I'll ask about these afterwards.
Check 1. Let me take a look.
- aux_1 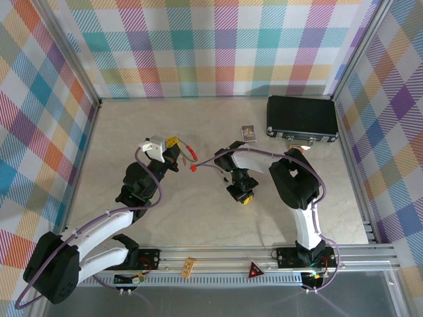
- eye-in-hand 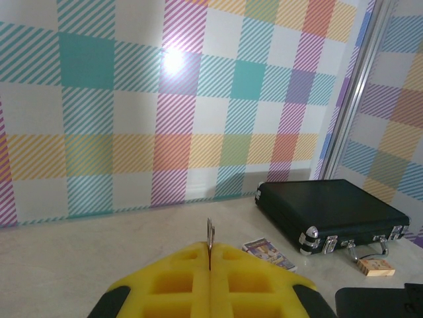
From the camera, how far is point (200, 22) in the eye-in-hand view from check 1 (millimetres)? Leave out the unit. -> 518
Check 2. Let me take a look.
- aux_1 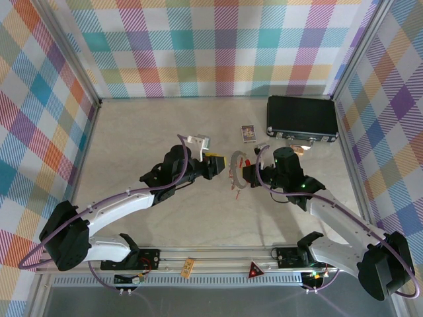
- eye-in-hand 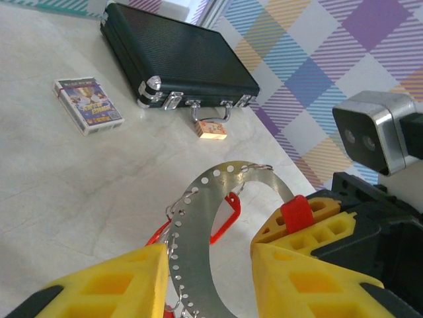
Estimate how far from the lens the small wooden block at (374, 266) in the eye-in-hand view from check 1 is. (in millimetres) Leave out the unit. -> 489
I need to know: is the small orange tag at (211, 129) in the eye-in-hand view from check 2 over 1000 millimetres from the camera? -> no
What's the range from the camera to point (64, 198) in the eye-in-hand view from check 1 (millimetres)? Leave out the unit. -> 523
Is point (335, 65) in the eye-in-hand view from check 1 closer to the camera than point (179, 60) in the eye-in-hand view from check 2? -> no
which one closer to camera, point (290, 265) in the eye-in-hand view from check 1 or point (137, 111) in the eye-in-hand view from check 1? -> point (290, 265) in the eye-in-hand view from check 1
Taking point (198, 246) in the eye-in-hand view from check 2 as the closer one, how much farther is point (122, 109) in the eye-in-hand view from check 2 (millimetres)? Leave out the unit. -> 254
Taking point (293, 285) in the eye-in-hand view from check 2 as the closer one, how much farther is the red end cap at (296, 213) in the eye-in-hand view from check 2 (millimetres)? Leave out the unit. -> 91
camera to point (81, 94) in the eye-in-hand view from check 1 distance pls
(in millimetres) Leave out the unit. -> 469
